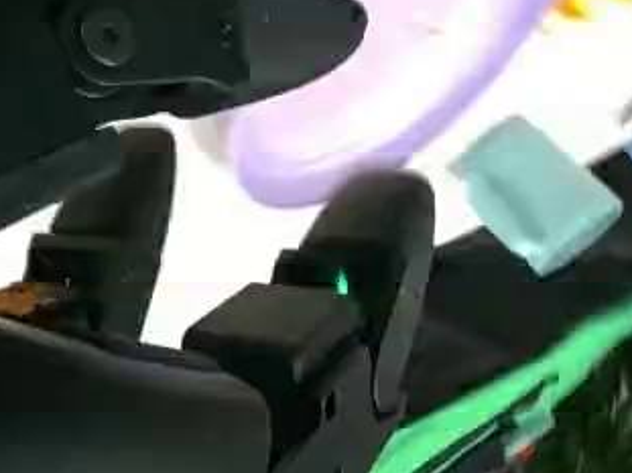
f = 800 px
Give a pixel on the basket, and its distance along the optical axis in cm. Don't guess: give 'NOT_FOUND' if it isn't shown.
NOT_FOUND

Need to know the nearer one: pixel (478,59) or pixel (468,441). Use a full sentence.
In the comparison between pixel (478,59) and pixel (468,441), the closer to the camera is pixel (478,59).

In this image, which is closer: the plate at (425,15) or pixel (574,283)? Use a full sentence. Don't guess: give 'NOT_FOUND' if it isn't shown.
Comparing the plate at (425,15) and pixel (574,283), the smaller distance from the camera belongs to the plate at (425,15).

